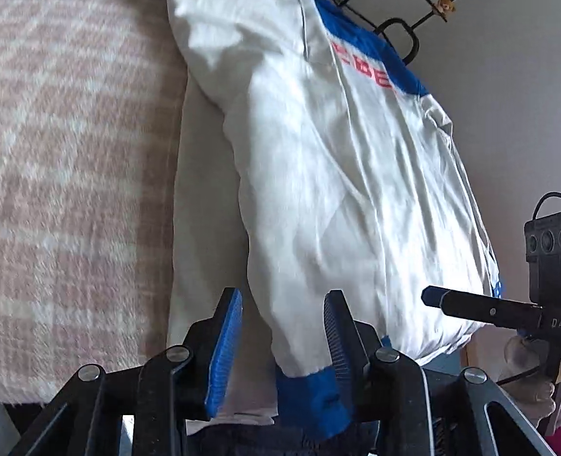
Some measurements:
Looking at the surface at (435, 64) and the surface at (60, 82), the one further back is the surface at (435, 64).
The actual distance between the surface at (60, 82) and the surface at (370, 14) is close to 163.6cm.
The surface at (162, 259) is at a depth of 16.1cm.
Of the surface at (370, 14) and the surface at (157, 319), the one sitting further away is the surface at (370, 14).
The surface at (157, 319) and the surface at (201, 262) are 4.2cm apart.
